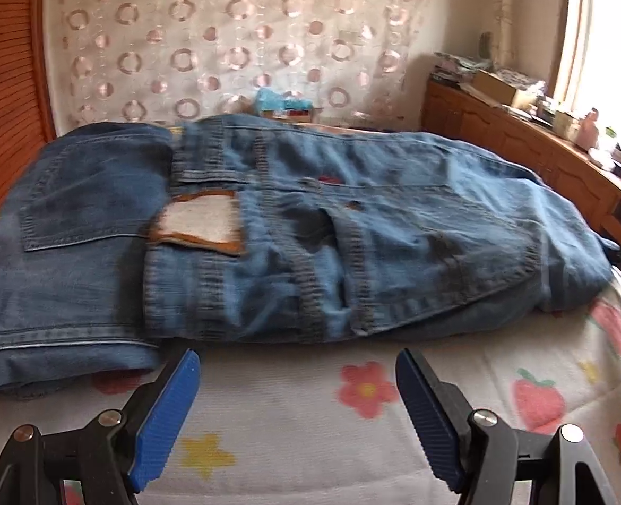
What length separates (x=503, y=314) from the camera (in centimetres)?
20.2

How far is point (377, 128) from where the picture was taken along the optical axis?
199.1 cm

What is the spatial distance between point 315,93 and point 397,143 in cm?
168.6

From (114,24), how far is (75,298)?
192.4 centimetres

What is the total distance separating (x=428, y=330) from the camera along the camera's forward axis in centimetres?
19.9

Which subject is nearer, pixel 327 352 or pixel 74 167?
pixel 327 352

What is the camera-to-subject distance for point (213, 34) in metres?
1.463

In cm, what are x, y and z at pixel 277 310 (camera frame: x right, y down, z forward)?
(-1.8, 3.1, 17.5)

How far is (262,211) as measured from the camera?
224 millimetres

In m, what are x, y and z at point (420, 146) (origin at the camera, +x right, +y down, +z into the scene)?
(0.125, -0.121, 0.347)

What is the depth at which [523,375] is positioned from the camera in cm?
18.6

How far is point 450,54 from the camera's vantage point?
1709 mm

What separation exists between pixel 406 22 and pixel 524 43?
2.468ft

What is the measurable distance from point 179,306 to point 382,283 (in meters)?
0.120

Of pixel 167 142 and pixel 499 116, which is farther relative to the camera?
pixel 499 116

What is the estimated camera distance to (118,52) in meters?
1.347

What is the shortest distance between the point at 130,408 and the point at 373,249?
17.0cm

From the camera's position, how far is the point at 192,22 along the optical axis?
138.2 cm

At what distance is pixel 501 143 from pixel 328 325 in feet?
5.514

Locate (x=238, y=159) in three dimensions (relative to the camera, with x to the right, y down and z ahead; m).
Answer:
(-0.056, -0.074, 0.251)

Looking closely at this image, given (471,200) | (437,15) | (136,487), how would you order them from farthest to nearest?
(437,15) → (471,200) → (136,487)

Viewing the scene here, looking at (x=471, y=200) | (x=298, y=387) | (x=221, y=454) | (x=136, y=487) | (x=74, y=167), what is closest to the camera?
(x=136, y=487)

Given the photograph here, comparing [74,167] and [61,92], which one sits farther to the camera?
[61,92]
